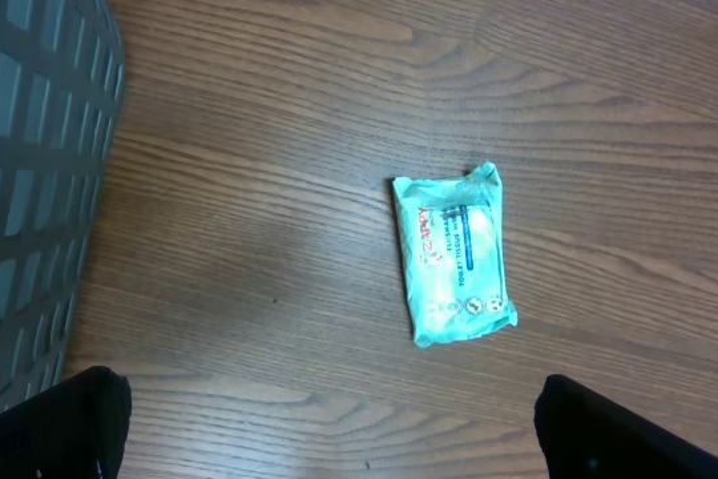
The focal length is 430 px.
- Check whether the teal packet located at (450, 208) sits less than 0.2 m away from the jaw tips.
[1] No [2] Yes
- 1
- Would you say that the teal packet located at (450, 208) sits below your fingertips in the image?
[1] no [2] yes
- 1
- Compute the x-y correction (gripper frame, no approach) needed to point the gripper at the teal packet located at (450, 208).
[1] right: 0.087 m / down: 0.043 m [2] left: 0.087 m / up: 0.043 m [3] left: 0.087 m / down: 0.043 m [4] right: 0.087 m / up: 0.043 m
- 1
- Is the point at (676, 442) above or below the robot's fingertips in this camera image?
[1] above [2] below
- 2
